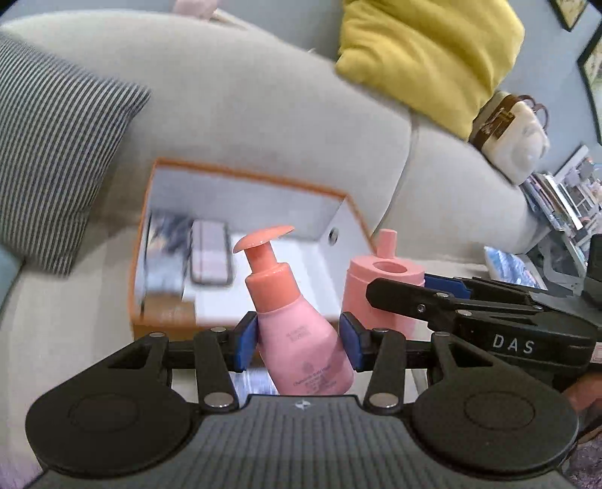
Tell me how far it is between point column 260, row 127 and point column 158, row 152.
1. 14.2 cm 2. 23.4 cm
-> 1. 14.2 cm
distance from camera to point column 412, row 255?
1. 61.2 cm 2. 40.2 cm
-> 1. 61.2 cm
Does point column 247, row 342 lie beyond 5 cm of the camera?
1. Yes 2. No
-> 1. Yes
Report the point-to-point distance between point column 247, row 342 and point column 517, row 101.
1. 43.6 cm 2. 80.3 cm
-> 2. 80.3 cm
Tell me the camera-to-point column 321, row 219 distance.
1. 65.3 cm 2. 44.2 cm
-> 2. 44.2 cm
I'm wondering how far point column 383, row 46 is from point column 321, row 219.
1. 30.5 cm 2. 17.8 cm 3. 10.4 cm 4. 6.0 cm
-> 1. 30.5 cm
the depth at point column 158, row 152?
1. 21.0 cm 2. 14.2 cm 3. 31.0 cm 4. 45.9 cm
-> 3. 31.0 cm
